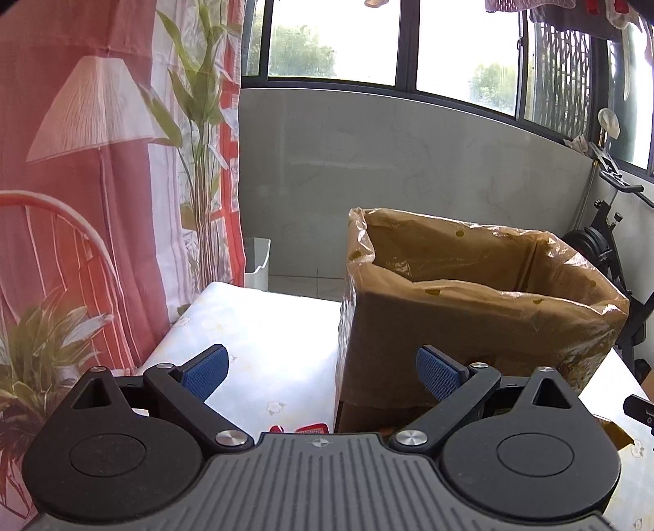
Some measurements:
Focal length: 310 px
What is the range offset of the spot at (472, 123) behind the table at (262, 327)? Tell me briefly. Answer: Roughly 0.770 m.
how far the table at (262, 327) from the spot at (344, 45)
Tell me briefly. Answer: Best guess: 1.445 m.
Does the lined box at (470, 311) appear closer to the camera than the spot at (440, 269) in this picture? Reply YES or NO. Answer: YES
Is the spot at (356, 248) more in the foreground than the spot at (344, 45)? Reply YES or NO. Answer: YES
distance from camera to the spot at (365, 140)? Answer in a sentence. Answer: The camera is 1.321 m from the spot at (365, 140).
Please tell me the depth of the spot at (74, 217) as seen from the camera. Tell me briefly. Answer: Looks like 0.257 m.
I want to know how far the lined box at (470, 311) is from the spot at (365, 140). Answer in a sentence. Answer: It comes to 1.311 m.
